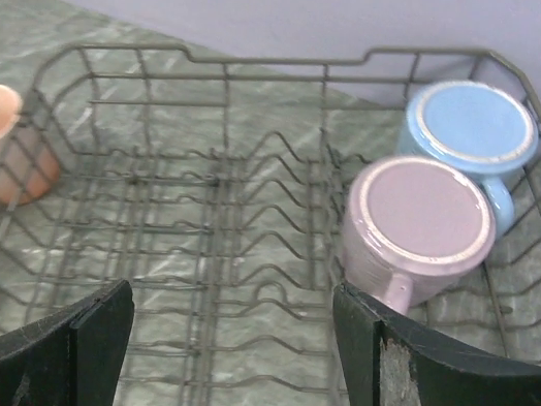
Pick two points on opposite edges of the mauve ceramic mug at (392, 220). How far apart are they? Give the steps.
Physical size ≈ 9.6 cm
Edges: (349, 193), (472, 269)
Size in pixels = √((472 − 349)² + (269 − 193)²) = 145 px
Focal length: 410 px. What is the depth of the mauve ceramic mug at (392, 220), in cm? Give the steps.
Depth = focal length × physical size / size in pixels = 410 × 9.6 / 145 = 27.1 cm
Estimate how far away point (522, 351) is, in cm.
32.4
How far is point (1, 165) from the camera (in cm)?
33.5
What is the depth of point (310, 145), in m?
0.441
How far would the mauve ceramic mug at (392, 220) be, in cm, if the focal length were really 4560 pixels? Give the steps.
Depth = focal length × physical size / size in pixels = 4560 × 9.6 / 145 = 301.9 cm
